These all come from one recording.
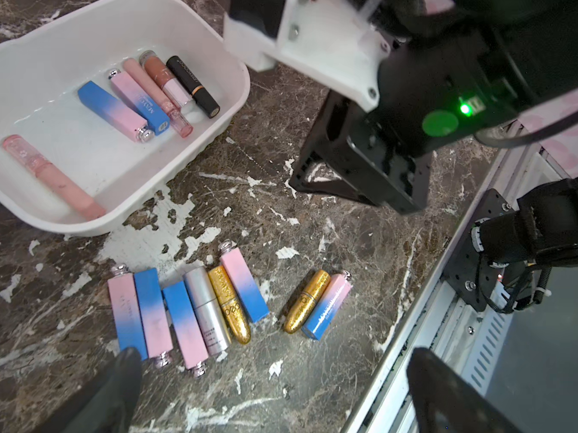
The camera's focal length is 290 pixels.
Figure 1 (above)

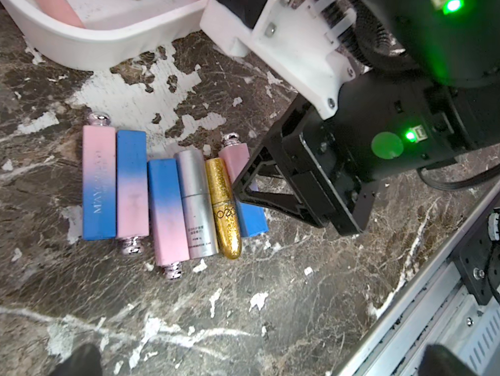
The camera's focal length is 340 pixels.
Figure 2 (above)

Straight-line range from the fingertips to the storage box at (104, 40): 179 millimetres.
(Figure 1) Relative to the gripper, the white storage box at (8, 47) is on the left.
